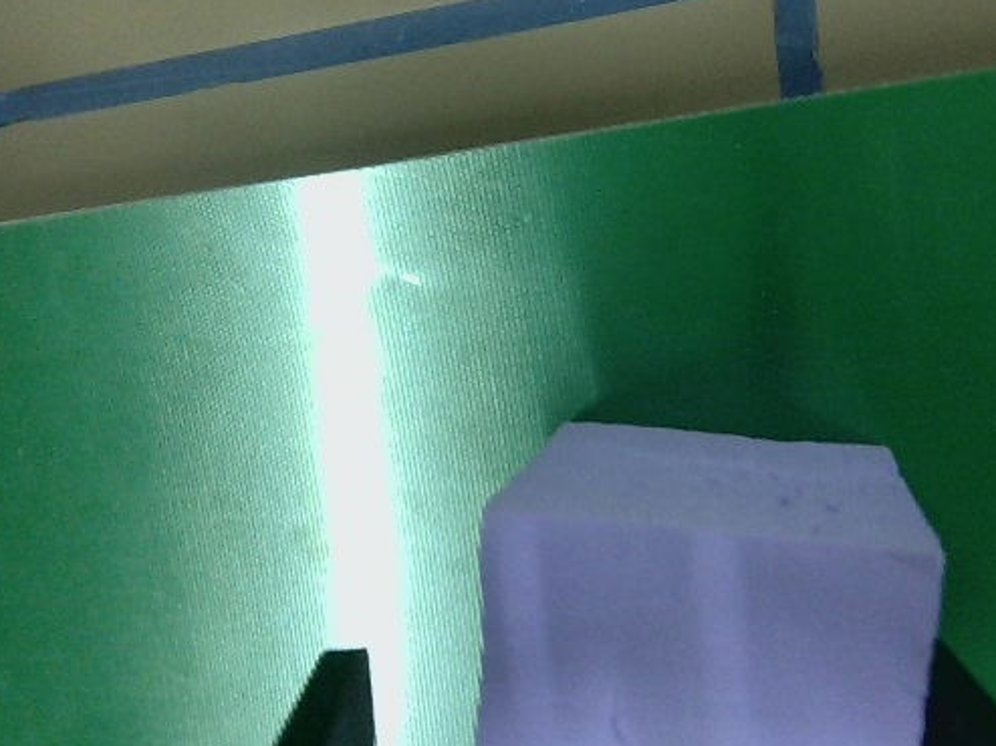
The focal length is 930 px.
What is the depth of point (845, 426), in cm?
16.9
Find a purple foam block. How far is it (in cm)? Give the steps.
Location: (710, 605)
Opposite edges: (485, 619), (935, 636)
Size in pixels = √((935 - 485)² + (636 - 619)²) = 450 px
Physical size ≈ 6.3 cm
Distance from the camera = focal length · physical size / size in pixels = 930 · 6.3 / 450 = 13.0 cm
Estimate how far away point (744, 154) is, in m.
0.167
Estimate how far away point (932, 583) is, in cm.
12.4
